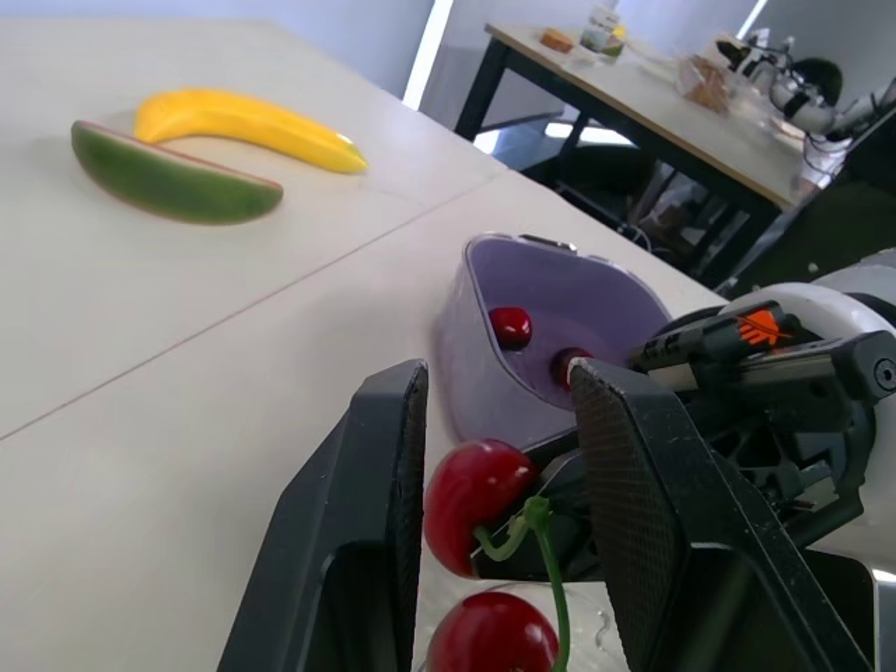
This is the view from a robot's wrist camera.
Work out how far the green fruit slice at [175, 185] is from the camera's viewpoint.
36.0 centimetres
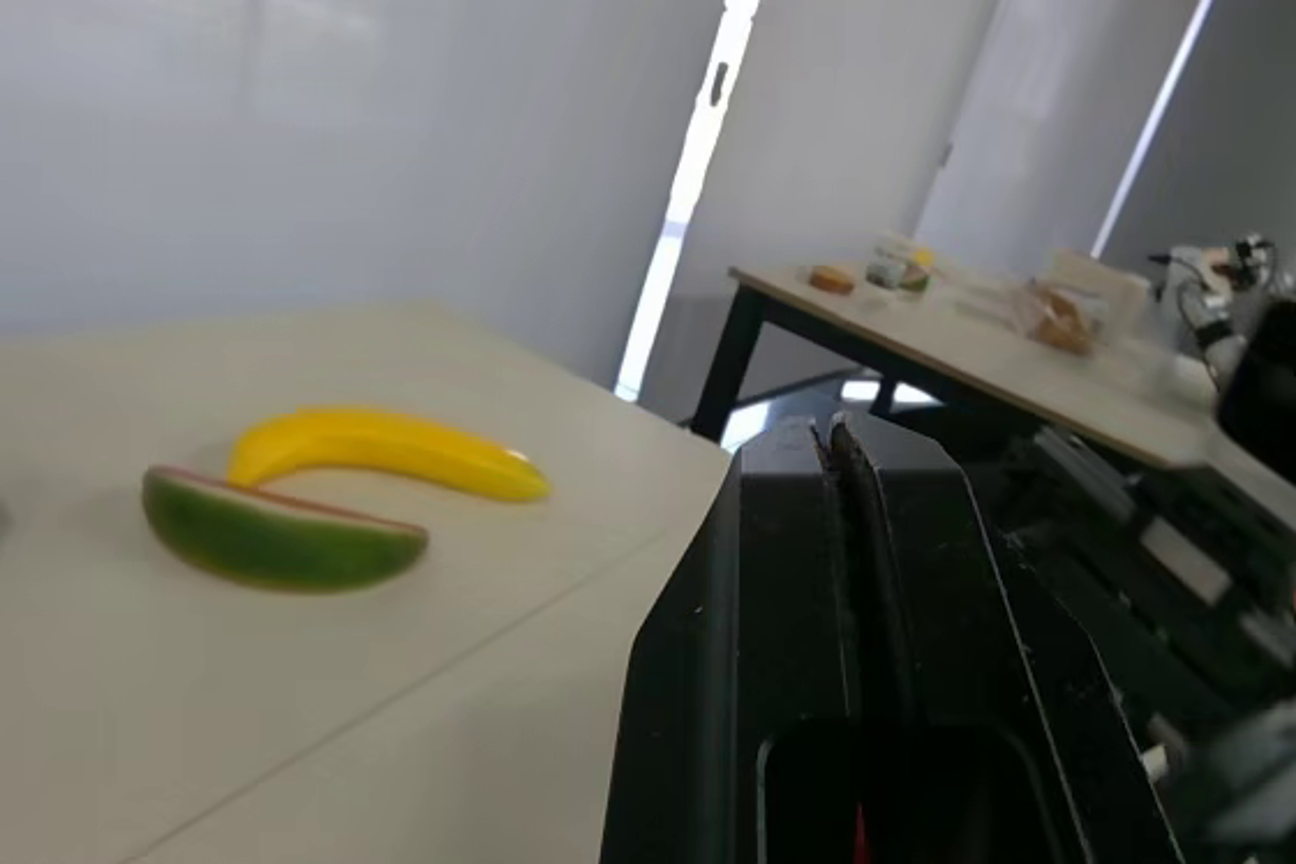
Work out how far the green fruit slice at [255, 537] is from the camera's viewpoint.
42.4 centimetres
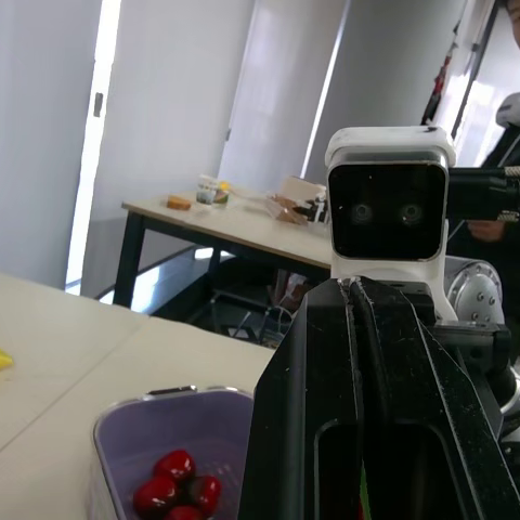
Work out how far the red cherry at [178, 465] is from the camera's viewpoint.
33.3 centimetres
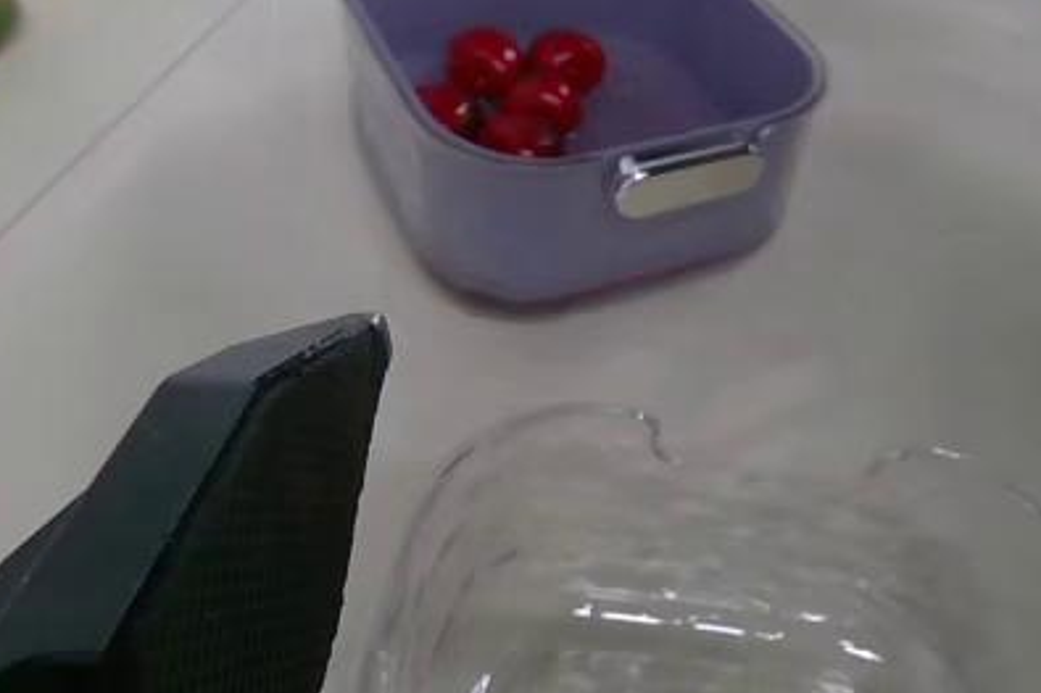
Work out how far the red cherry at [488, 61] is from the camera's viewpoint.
39.8 centimetres
